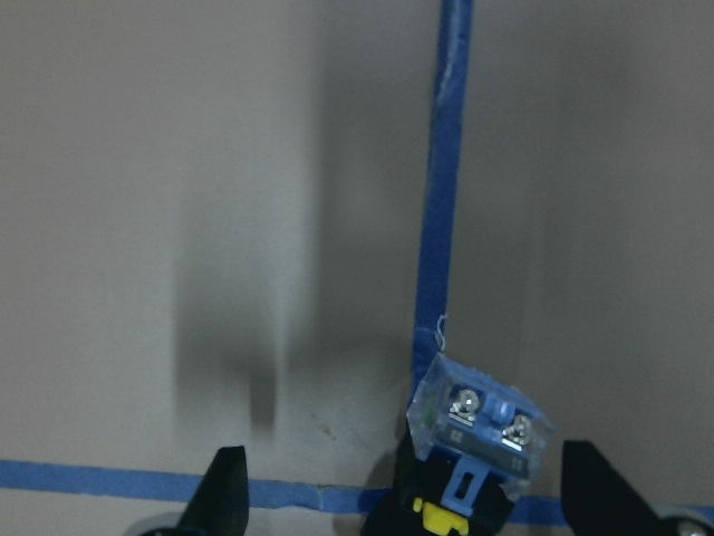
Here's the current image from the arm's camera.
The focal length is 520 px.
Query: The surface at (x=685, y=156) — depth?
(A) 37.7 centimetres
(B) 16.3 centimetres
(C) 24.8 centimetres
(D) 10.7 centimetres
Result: (B)
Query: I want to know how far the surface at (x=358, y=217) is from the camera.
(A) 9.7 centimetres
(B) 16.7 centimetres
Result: (B)
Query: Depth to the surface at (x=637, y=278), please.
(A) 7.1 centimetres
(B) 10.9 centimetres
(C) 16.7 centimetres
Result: (C)
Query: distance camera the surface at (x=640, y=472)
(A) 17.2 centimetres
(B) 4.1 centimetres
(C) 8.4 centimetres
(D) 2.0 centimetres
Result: (A)
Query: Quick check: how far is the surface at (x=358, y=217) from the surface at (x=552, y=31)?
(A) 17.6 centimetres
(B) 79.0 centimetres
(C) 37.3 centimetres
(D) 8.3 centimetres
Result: (D)
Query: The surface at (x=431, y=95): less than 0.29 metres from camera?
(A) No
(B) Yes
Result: (B)
